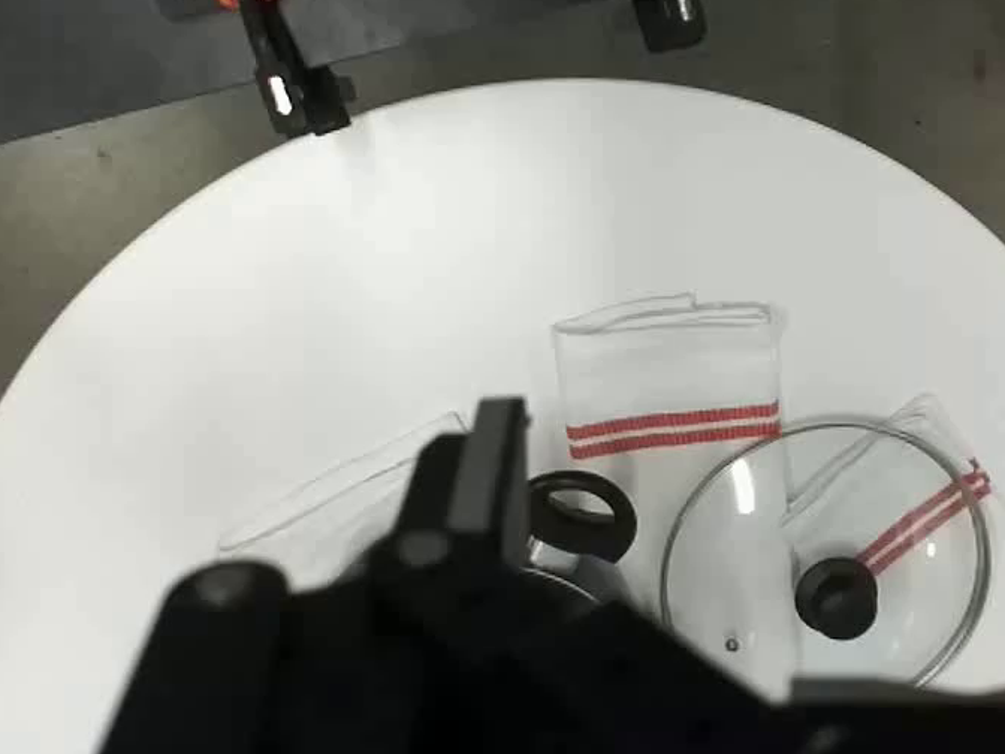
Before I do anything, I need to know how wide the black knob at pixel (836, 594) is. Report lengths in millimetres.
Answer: 59 millimetres
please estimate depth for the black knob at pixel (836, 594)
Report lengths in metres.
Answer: 0.780 metres
